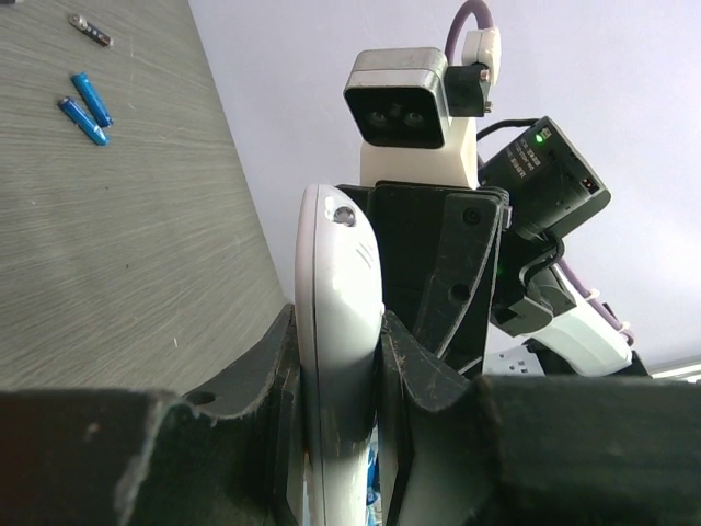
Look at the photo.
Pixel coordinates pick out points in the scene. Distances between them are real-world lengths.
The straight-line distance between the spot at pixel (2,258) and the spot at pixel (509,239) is 312 millimetres.
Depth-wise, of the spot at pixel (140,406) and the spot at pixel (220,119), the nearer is the spot at pixel (140,406).
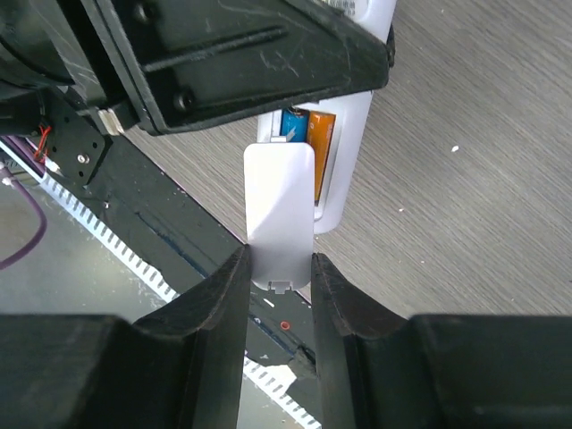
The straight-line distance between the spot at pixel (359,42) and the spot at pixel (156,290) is 365 millimetres.
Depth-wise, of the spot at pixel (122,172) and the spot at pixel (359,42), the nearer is the spot at pixel (359,42).
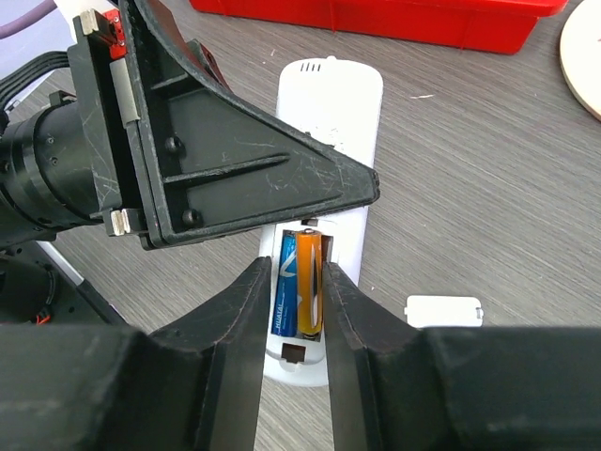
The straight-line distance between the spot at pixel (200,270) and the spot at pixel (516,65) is 393 millimetres.
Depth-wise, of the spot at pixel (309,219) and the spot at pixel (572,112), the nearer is the spot at pixel (309,219).
